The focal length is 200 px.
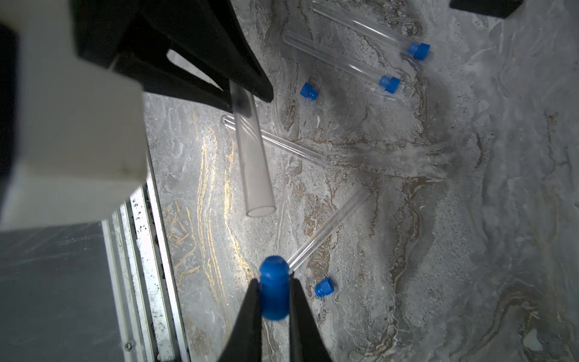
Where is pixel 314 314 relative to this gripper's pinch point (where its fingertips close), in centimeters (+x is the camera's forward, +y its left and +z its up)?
(15.3, -4.1, -10.7)

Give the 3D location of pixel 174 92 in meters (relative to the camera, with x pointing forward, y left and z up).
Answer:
(0.114, 0.060, 0.044)

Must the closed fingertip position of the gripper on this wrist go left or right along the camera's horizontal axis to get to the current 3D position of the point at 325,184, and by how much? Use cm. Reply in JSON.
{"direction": "right", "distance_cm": 5.6}

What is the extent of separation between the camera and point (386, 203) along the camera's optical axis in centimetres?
24.8

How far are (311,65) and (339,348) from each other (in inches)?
13.11

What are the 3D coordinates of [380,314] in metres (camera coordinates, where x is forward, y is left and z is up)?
(0.240, -0.119, -0.152)

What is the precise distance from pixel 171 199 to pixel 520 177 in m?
0.433

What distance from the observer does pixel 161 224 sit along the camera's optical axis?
276mm

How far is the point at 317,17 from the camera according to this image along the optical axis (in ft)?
0.897

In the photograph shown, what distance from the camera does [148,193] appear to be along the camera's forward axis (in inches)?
11.07

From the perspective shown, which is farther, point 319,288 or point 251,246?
point 251,246

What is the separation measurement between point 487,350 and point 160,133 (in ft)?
1.533

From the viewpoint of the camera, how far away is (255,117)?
0.130 meters

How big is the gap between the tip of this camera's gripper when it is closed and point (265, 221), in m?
0.168

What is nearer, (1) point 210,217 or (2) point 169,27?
(2) point 169,27

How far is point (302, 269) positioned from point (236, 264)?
0.086 meters

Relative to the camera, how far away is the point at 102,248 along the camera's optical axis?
0.279 meters

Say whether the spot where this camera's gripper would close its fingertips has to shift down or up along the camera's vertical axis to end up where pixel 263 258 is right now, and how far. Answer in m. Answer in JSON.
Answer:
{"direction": "down", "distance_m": 0.046}

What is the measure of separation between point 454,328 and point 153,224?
389 millimetres

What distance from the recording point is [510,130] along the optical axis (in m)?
0.242

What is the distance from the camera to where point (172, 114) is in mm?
285

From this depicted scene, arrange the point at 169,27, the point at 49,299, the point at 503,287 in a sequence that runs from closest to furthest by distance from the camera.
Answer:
the point at 169,27 < the point at 503,287 < the point at 49,299

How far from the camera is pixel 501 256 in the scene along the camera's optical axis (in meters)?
0.233

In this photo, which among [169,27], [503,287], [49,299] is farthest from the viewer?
[49,299]

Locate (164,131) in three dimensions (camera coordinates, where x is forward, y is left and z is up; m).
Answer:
(0.285, 0.163, 0.061)

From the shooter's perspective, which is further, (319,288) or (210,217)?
(210,217)

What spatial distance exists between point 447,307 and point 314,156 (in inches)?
8.82
